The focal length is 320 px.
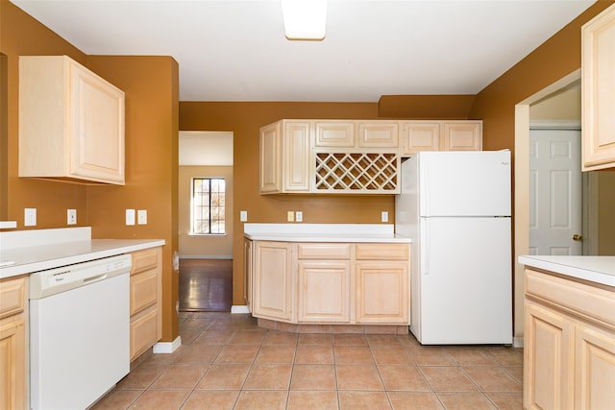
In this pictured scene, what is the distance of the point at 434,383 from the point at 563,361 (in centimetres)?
94

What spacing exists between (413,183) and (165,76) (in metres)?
2.30

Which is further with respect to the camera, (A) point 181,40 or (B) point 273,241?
(B) point 273,241

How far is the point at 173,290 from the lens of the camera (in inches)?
105

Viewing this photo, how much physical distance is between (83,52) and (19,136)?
1.00 meters

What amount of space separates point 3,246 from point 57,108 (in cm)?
87

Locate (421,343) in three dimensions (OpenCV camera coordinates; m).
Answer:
(0.96, 1.17, 2.74)

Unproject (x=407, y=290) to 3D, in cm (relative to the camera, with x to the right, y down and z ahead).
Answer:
(92, 79, 298)

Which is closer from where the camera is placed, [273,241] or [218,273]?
[273,241]

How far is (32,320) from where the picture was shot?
1424 millimetres

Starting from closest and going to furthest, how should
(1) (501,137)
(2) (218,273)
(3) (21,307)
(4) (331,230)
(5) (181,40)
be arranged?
(3) (21,307) < (5) (181,40) < (1) (501,137) < (4) (331,230) < (2) (218,273)

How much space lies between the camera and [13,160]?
199 centimetres

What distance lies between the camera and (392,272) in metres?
2.99

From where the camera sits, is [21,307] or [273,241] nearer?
[21,307]

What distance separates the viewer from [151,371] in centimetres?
231

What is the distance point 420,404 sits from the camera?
1912mm

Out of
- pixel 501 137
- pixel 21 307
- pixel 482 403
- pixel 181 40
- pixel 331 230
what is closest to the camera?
pixel 21 307

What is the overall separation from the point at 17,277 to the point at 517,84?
358 cm

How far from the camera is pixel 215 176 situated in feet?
25.4

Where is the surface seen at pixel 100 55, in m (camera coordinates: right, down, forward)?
(-1.69, -1.22, 2.64)

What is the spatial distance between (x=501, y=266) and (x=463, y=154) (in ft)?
3.26

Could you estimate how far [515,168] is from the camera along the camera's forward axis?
2770mm

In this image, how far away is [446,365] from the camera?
242 centimetres
